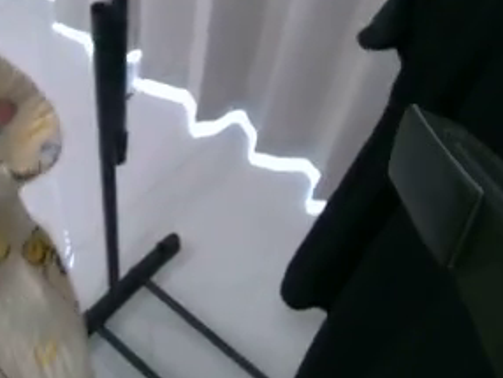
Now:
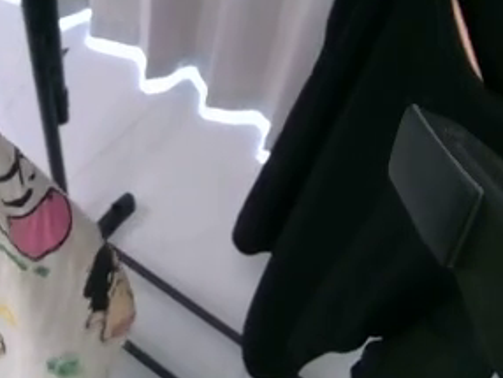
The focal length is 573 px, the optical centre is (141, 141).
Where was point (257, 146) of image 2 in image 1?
[306, 195]
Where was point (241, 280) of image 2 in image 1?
[285, 332]
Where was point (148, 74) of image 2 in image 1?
[198, 117]
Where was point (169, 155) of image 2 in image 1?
[216, 198]
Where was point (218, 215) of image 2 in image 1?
[265, 263]
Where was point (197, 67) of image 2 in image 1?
[247, 112]
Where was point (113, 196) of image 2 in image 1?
[159, 235]
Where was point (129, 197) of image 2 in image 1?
[174, 237]
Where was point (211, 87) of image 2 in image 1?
[262, 133]
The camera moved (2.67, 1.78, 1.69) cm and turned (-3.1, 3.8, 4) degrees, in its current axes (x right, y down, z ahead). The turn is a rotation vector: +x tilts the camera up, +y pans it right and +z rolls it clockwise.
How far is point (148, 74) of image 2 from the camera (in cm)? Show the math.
In image 1: (198, 117)
Lens distortion: small
With the camera's turn undone = (198, 117) rotated by (3.1, -3.8, -4) degrees = (157, 83)
Shift in x = 157 - 148 = 9 px, too small to triangulate
Depth ≈ 154.8 cm
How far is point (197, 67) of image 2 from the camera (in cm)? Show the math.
In image 1: (247, 112)
Lens distortion: small
With the camera's turn undone = (247, 112) rotated by (3.1, -3.8, -4) degrees = (205, 75)
Shift in x = 205 - 197 = 8 px, too small to triangulate
Depth ≈ 153.9 cm
